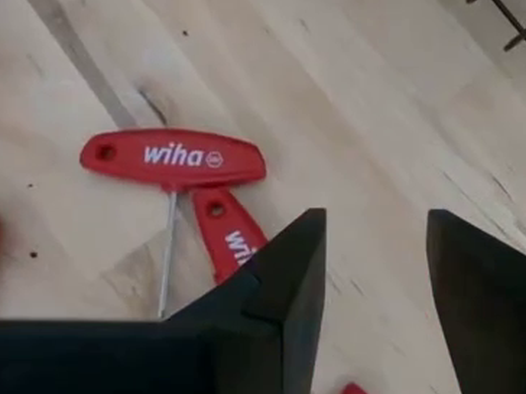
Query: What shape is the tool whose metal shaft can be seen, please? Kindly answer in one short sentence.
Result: It is shaped like a letter T.
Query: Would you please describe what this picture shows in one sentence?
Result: Two red-handled Wiha tools lie on a light wooden surface, with the dark jaws of a gripper in the foreground.
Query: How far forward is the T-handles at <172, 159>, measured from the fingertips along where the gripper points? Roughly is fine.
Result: about 87 millimetres
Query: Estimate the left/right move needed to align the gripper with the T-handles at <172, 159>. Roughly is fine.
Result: left by 79 millimetres
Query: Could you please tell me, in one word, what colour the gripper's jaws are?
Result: Black
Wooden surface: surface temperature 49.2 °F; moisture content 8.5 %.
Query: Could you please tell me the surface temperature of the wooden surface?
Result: 49.2 °F
